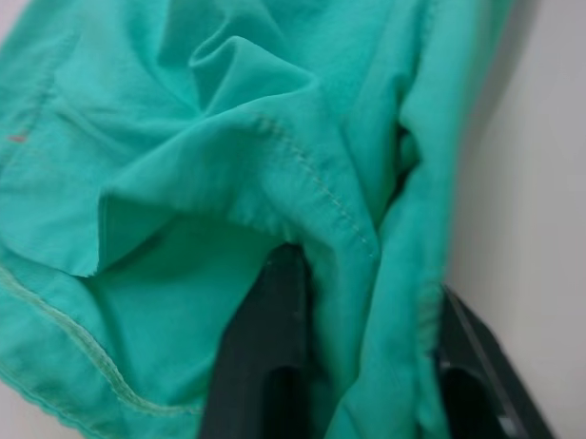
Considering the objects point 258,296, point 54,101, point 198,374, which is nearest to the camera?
point 258,296

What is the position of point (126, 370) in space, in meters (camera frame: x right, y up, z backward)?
(-0.044, -0.040, -0.099)

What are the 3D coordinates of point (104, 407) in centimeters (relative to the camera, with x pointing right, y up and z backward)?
(-5.0, -5.0, -9.8)

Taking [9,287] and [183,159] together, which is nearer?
[183,159]

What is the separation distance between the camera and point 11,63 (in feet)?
0.516

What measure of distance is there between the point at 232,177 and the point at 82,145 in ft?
0.252

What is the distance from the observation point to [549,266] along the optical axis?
8.9 cm

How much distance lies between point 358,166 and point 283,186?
0.053ft

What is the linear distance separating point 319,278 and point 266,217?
0.019 m

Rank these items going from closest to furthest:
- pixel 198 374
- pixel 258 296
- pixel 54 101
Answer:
pixel 258 296 → pixel 198 374 → pixel 54 101

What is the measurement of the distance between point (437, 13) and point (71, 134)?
0.123m

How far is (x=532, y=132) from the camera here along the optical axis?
9.7 cm

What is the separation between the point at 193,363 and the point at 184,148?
5.4 centimetres

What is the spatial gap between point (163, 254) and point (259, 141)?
0.048 meters

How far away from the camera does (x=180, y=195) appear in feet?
0.286

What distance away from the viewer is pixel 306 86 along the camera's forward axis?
0.083 m

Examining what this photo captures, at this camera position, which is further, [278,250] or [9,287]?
[9,287]

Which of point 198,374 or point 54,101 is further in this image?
point 54,101

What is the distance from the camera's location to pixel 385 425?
0.060 m

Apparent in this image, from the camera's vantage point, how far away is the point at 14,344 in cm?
11.0

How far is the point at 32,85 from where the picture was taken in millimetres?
150

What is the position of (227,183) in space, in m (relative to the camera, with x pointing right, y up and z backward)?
(-0.015, 0.008, -0.083)

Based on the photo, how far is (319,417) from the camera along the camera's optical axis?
6.8cm
